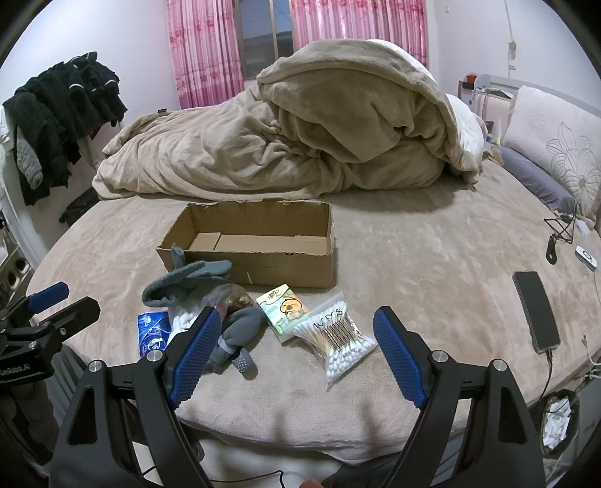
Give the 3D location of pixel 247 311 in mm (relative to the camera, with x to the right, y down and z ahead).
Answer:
(-59, 77, 265)

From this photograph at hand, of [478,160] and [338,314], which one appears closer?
[338,314]

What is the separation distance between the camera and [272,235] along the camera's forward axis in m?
0.41

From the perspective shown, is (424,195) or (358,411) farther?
(424,195)

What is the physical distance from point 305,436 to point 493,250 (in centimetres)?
45.4

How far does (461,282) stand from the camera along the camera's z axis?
0.968 ft

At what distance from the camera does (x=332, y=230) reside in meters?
0.31

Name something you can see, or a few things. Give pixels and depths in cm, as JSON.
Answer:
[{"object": "bed", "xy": [432, 255], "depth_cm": 34.8}]

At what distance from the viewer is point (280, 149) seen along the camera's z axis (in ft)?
1.60

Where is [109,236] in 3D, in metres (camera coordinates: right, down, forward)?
(-0.491, -0.025, 0.461)

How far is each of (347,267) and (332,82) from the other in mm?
310

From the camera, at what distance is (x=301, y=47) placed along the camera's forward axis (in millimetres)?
1884

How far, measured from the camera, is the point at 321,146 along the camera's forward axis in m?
0.46

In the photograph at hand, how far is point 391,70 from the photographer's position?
279mm

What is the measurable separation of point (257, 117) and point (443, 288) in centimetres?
50.2

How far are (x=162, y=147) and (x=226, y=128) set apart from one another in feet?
0.80

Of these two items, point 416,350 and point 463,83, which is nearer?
point 416,350

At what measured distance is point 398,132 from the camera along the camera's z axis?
1.461ft
